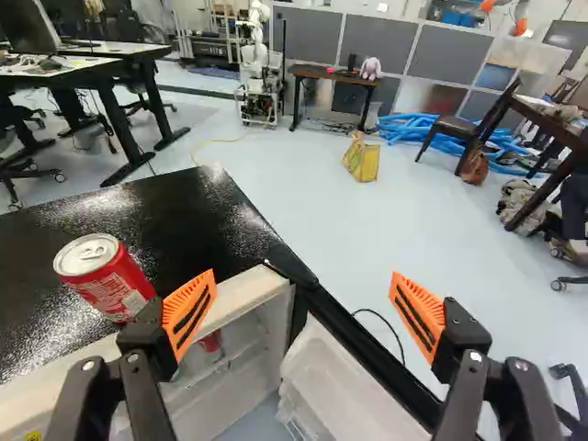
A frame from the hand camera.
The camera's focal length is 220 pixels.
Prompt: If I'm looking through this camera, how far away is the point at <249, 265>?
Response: 0.35 m.

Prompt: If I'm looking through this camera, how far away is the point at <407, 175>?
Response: 2.30 m.

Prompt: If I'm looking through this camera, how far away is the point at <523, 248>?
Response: 1.65 m.

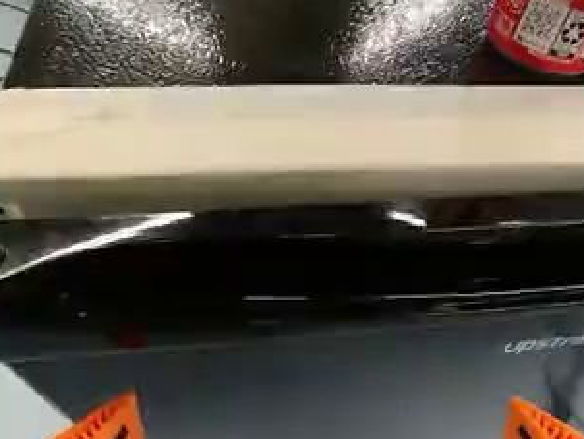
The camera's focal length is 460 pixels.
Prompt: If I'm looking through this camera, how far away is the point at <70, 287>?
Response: 0.16 m.

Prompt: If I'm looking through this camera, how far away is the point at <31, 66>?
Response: 0.22 m.

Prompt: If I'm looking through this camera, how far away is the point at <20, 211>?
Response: 0.18 m.

